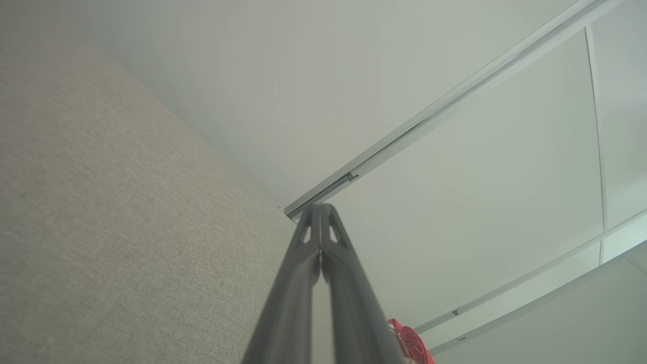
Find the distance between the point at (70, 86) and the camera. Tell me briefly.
The depth of the point at (70, 86) is 23.7 cm.
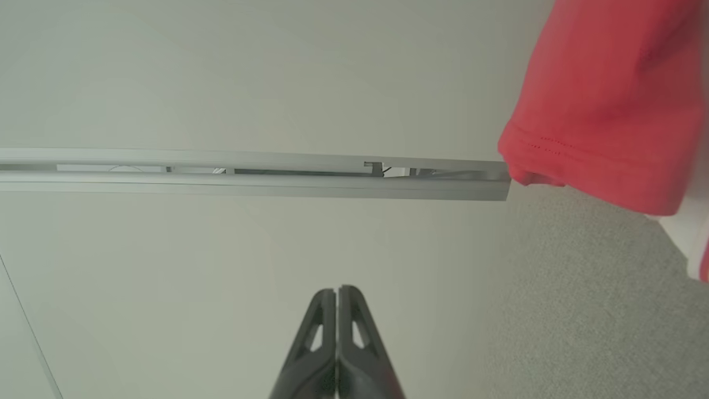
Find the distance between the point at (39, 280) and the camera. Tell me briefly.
The depth of the point at (39, 280) is 85.2 cm.
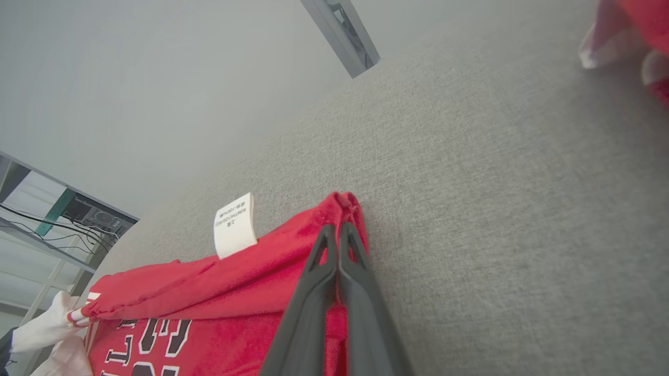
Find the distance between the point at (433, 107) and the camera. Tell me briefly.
The depth of the point at (433, 107) is 15.7 cm.
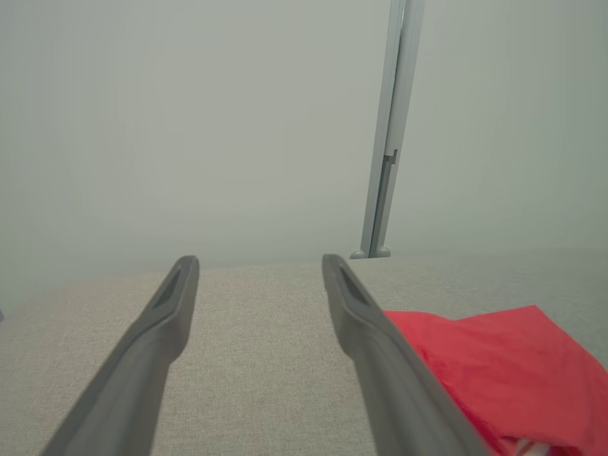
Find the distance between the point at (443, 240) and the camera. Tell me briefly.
The depth of the point at (443, 240) is 93.3 cm.
